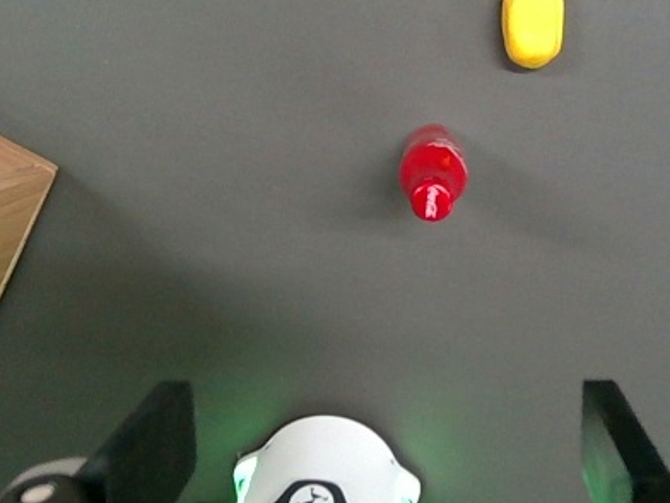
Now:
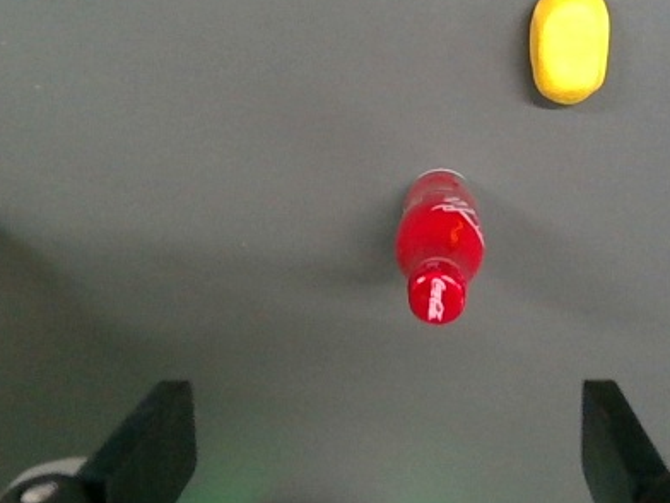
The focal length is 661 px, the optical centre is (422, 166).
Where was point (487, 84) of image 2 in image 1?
[469, 54]
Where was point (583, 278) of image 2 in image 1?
[549, 210]
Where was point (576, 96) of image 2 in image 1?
[539, 61]
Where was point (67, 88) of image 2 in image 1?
[130, 62]
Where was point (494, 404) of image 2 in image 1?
[479, 315]
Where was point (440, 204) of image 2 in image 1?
[432, 143]
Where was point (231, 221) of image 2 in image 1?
[264, 168]
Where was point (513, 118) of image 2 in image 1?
[490, 81]
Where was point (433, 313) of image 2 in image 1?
[428, 213]
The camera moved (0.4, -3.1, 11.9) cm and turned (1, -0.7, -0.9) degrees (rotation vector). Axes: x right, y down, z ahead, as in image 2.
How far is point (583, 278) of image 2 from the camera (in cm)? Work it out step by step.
Same point in image 1: (549, 210)
Lens distortion: small
Without the rotation = (549, 210) rotated by (-1, 0.7, 0.9) degrees = (557, 224)
Disparity in y = 224 - 278 = -54 px
Pixels from centre = 224 - 166 = 58 px
Depth = (focal length × move down - pixels from centre × move ahead) / disparity = (661 × (-3.1) - 58 × 11.9) / (-54) = (-2049.1 - 690.2) / (-54) = -2739.3 / (-54) = 50.7 cm
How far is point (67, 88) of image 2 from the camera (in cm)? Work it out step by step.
Same point in image 1: (130, 62)
Lens distortion: small
Without the rotation = (130, 62) rotated by (-1, 0.7, 0.9) degrees = (142, 70)
Disparity in x = 142 - 67 = 75 px
Pixels from centre = 142 - 422 = -280 px
Depth = (focal length × move right - pixels from centre × move ahead) / disparity = (661 × 0.4 - (-280) × 11.9) / 75 = (264.4 - (-3332)) / 75 = 3596.4 / 75 = 48.0 cm
